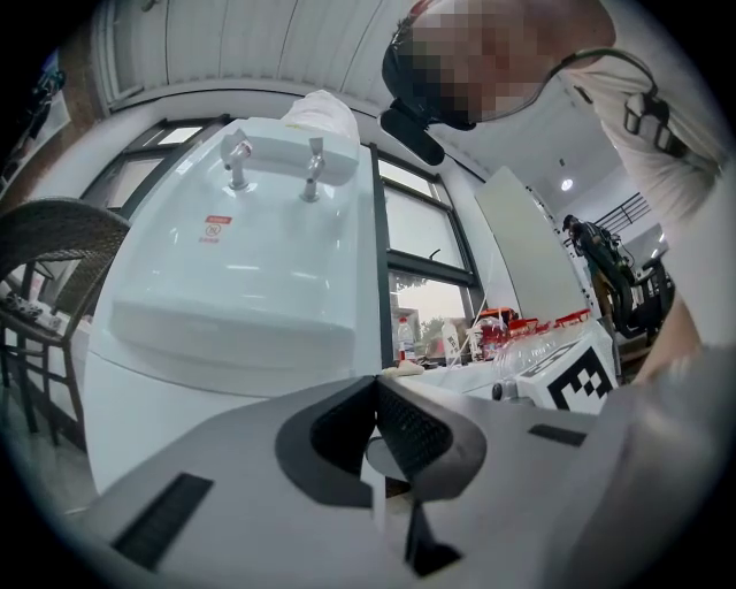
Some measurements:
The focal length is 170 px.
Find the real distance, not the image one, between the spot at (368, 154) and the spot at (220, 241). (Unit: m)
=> About 0.310 m apart.
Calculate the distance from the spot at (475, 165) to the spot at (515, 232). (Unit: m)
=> Roughly 1.643 m.
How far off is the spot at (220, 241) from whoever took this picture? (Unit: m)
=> Close to 0.155 m.
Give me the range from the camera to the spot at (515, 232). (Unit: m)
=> Its depth is about 1.045 m.
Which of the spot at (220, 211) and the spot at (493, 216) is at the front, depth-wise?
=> The spot at (220, 211) is in front.
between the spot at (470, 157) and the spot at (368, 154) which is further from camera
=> The spot at (470, 157) is the more distant one.
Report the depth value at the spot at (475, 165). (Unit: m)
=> 1.899 m.
